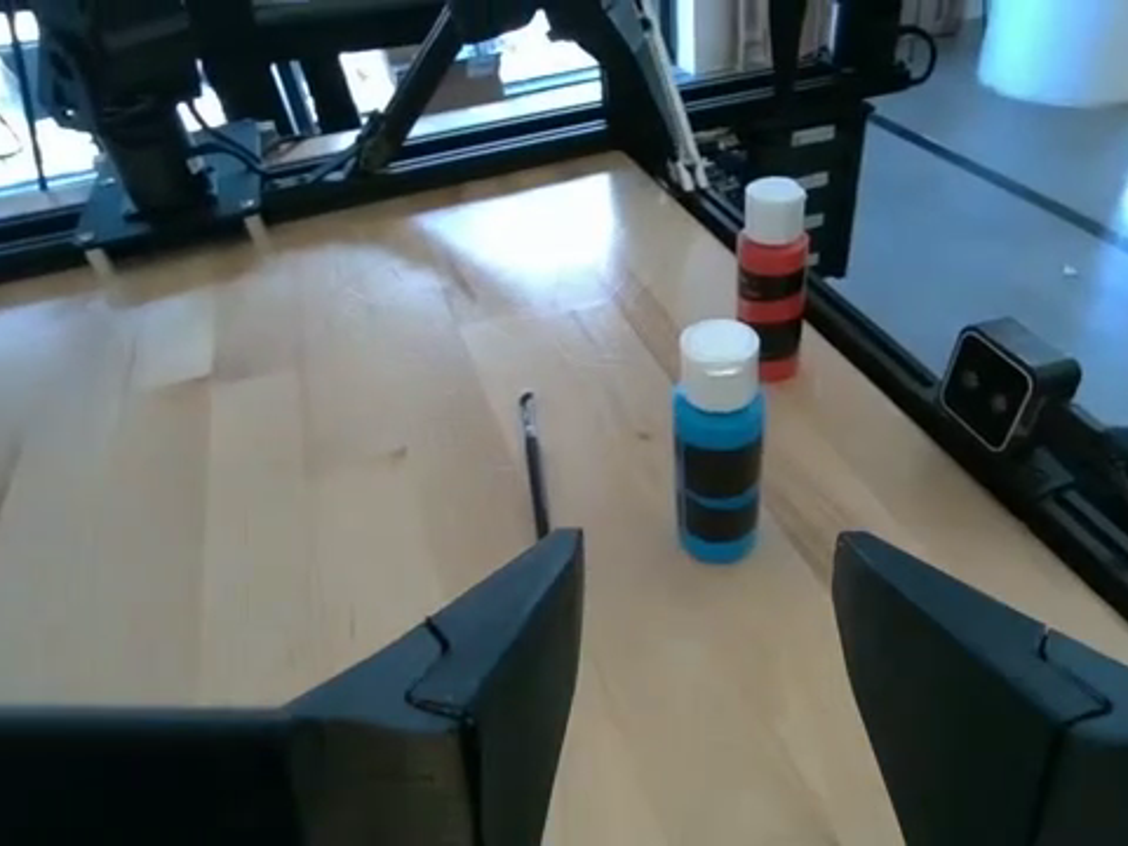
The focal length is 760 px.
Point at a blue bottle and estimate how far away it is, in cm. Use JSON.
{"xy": [717, 447], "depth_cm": 27.1}
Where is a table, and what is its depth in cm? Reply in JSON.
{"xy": [348, 353], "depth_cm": 44.3}
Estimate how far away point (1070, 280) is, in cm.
192.4
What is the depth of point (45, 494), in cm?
36.7
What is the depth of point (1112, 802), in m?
0.052
